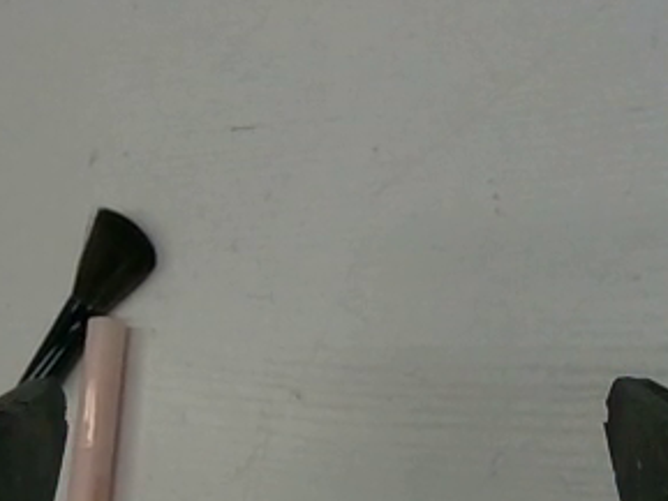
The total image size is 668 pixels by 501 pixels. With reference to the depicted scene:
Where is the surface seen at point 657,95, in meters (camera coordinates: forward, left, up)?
(0.265, -0.095, 0.045)

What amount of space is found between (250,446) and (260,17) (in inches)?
6.10

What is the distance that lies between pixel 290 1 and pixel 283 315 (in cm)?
11.8

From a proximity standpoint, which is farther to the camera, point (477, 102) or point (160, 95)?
point (160, 95)

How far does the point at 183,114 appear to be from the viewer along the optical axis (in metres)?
0.331

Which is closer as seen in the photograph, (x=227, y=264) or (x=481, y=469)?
(x=481, y=469)

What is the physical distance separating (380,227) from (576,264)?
0.203 ft

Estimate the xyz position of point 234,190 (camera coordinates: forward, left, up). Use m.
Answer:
(0.310, 0.034, 0.020)

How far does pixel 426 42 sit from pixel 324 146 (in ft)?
0.158

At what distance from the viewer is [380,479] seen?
0.848 feet

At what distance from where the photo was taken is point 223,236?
1.004ft

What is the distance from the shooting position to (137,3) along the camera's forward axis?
14.09 inches

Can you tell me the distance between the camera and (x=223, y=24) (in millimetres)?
337

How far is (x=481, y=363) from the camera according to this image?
0.258 m

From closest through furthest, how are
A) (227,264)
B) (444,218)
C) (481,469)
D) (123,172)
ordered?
(481,469)
(444,218)
(227,264)
(123,172)

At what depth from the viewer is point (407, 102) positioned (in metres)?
0.296

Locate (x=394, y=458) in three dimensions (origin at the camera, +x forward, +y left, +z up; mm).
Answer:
(259, -17, -59)

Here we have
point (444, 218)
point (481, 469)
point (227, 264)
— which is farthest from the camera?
point (227, 264)

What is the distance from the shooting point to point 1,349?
32.6 cm

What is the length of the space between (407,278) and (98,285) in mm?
107

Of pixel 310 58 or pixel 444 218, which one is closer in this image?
pixel 444 218

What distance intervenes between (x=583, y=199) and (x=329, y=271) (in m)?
0.080

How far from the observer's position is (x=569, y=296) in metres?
0.255
